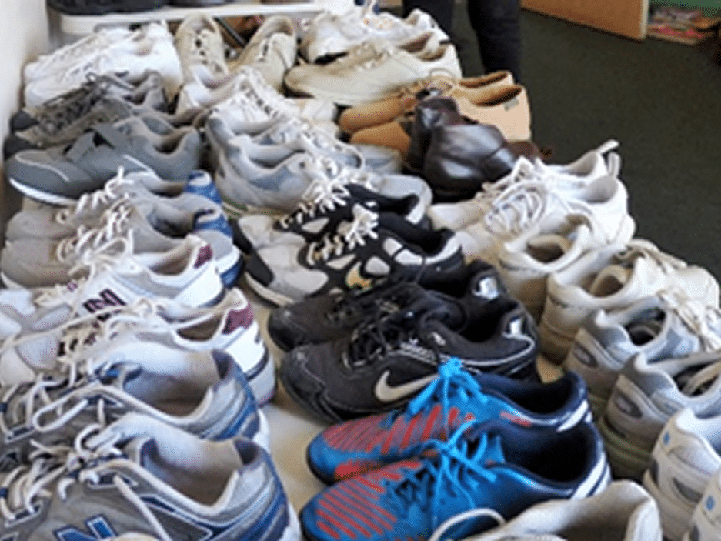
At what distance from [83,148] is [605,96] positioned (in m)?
2.66

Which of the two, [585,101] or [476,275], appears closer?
[476,275]

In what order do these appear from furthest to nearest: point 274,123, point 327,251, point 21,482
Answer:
1. point 274,123
2. point 327,251
3. point 21,482

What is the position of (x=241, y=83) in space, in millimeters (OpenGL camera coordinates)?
(-186, 292, -1466)

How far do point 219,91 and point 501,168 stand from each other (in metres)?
0.49

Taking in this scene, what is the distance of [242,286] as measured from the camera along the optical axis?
3.61 ft

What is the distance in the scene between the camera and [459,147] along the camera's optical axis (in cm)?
123

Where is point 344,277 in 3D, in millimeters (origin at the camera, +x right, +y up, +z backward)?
(-17, -7, -1006)

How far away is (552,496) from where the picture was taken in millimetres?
666

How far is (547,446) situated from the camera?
2.37ft

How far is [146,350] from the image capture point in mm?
781

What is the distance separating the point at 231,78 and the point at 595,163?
62cm

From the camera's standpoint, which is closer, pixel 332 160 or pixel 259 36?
pixel 332 160

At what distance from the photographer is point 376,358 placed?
838 mm

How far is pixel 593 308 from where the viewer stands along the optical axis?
932 mm

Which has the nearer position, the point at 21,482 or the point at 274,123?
the point at 21,482

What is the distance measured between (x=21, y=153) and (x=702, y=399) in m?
0.85

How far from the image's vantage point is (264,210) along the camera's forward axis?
1.19 metres

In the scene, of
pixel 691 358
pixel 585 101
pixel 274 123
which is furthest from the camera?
pixel 585 101

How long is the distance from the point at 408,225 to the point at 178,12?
1053 millimetres

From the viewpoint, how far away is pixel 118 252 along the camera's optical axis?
37.6 inches

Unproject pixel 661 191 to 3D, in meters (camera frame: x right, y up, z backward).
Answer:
(0.88, 0.23, -2.77)

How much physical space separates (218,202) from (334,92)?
51cm
